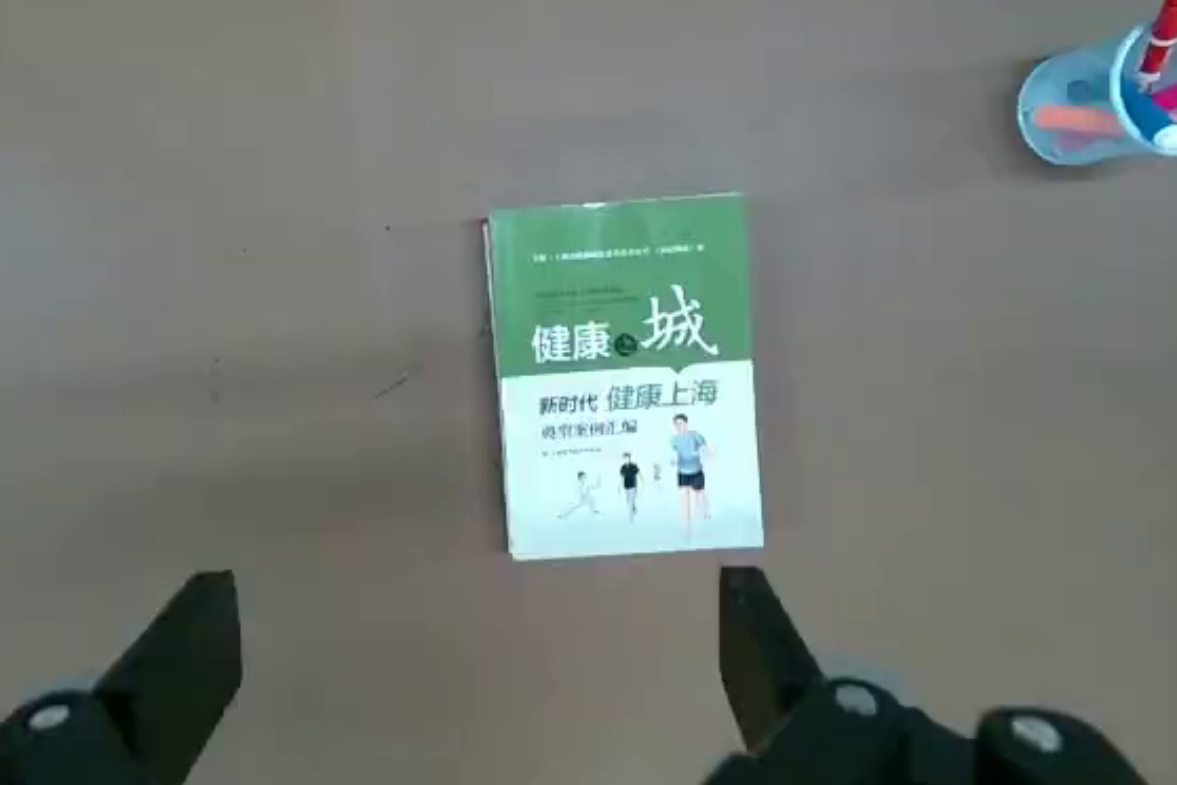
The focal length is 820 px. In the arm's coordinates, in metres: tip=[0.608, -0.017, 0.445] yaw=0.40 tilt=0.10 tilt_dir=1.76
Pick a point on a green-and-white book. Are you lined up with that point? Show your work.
Green-and-white book: pixel (625, 380)
Going straight down, the gripper lands at: (507, 356)
Error right in the image ≈ 0.080 m
Error up in the image ≈ -0.017 m
Image right, in the arm's axes = (cos(yaw), sin(yaw)) = (cos(0.40), sin(0.40)) = (0.921, 0.389)
Image up, in the arm's axes = (-sin(yaw), cos(yaw)) = (-0.389, 0.921)
Move = error right × image right + error up × image up = 0.080 × (0.921, 0.389) + (-0.017) × (-0.389, 0.921) = (0.080, 0.015) m
Target = tip + move = (0.608, -0.017) + (0.080, 0.015) = (0.688, -0.002) m
Length of the move = √(0.080² + 0.015²) = 0.081 m
Lined up (within 0.02 m)? 0.081 ≥ 0.02, so no
